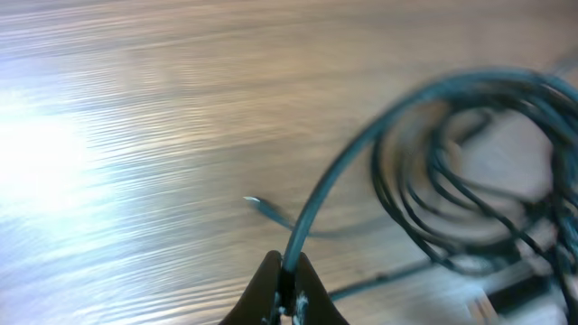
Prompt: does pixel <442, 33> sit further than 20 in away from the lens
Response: no

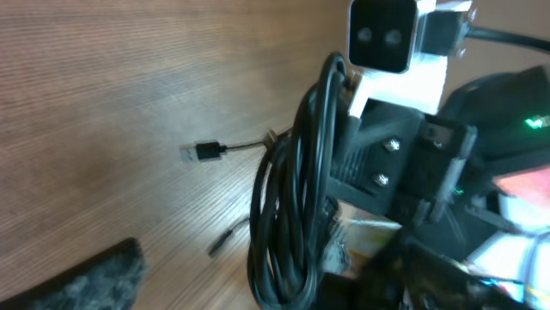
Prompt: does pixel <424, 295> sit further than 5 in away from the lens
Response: no

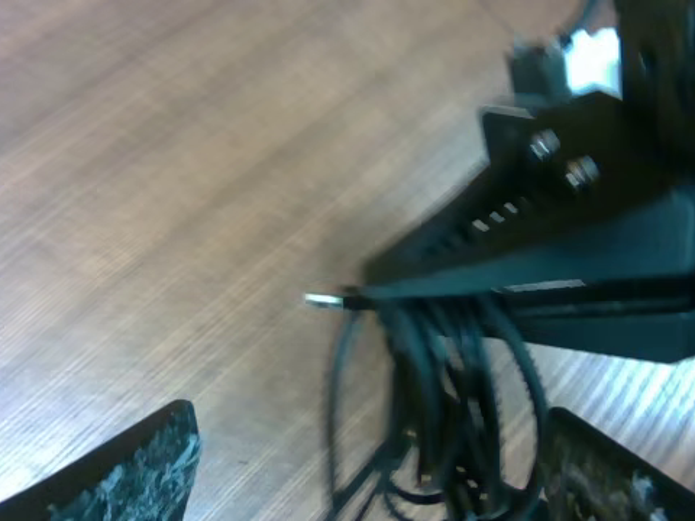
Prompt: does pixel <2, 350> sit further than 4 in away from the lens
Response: yes

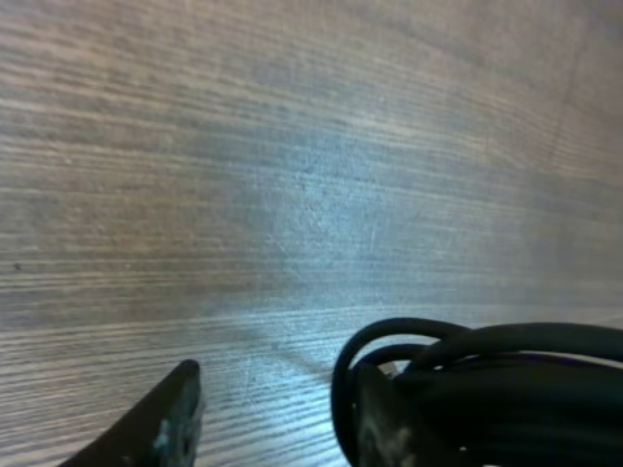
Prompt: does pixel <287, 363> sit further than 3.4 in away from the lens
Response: yes

